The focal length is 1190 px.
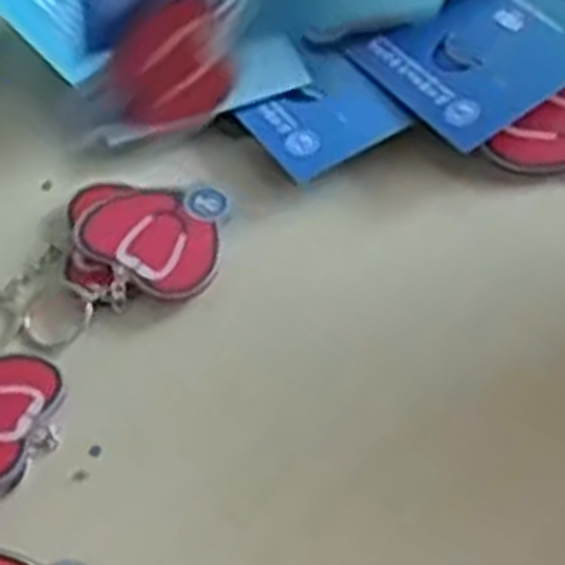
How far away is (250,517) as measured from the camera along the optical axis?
365mm

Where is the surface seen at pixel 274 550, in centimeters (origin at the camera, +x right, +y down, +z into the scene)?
(-0.2, 8.1, 35.9)

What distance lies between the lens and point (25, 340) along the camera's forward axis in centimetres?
40.0

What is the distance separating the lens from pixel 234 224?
1.389 feet

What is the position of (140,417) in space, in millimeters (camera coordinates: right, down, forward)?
(-46, 44, 381)

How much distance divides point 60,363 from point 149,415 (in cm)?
3.6

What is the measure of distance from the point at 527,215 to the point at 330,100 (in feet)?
0.28

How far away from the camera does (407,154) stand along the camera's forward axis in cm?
43.8

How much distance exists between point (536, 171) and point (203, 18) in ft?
0.53

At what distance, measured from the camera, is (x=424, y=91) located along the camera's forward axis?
0.44 m

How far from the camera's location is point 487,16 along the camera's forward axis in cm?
46.0

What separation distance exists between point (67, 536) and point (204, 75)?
141mm

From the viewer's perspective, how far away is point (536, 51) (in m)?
0.44

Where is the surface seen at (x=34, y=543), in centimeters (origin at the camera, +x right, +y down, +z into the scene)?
(-7.4, 7.8, 35.0)

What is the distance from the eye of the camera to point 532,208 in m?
0.43

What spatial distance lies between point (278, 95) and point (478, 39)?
0.08 metres

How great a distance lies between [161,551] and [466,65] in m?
0.21

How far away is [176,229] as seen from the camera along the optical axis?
418 mm
